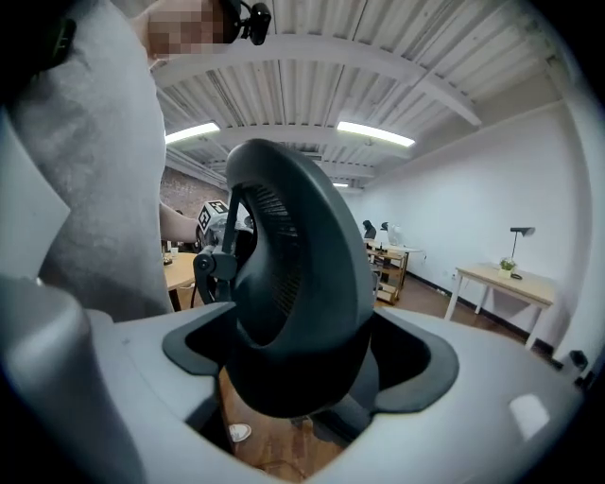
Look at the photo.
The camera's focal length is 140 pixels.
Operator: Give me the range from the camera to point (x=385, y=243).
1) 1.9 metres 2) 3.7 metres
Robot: 1
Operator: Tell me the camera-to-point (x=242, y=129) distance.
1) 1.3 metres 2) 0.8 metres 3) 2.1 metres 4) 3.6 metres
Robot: 3
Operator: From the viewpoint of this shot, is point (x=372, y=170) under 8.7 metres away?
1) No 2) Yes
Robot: 2
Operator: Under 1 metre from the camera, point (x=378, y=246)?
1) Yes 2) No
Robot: 2
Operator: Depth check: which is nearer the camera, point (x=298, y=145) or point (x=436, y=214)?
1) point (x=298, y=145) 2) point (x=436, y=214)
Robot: 2
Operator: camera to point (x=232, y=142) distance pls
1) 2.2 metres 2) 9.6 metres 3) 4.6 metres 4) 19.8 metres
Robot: 1
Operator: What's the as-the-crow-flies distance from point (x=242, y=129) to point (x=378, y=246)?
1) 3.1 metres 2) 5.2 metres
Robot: 1
